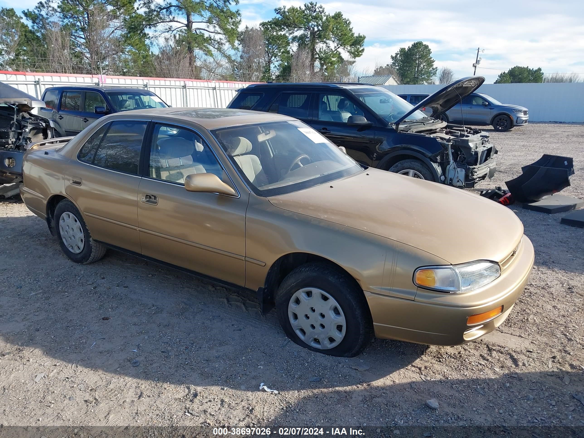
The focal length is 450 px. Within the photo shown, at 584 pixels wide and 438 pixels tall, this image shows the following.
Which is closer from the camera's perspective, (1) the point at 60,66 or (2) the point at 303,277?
(2) the point at 303,277

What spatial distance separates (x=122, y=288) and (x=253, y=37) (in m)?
38.5

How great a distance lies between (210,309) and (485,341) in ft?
7.51

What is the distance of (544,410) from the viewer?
271cm

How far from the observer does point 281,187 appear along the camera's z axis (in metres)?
3.56

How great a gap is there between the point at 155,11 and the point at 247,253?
35.5 metres

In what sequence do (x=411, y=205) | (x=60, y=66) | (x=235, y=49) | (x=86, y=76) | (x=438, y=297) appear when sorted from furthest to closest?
1. (x=235, y=49)
2. (x=60, y=66)
3. (x=86, y=76)
4. (x=411, y=205)
5. (x=438, y=297)

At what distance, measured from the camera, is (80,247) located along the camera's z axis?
4789 millimetres

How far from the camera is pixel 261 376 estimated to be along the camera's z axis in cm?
306

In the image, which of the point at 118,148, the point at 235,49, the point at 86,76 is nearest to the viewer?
the point at 118,148

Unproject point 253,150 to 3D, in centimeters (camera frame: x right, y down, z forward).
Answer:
(-33, -58, 381)

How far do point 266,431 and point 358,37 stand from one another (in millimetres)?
45917

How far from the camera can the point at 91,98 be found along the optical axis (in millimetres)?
10695

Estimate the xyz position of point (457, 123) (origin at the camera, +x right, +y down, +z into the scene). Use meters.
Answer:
(7.45, -4.32, 20.20)

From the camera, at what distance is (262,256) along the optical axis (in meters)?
3.32

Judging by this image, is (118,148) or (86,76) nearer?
(118,148)

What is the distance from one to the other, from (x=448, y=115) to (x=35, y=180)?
18113mm

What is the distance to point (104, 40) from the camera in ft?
103

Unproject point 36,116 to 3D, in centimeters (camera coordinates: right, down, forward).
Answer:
(-465, -186, 816)

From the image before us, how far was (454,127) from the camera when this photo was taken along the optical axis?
870 cm

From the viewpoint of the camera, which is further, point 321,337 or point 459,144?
point 459,144

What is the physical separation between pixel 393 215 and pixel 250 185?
111 cm

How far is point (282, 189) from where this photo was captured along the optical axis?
11.6 ft
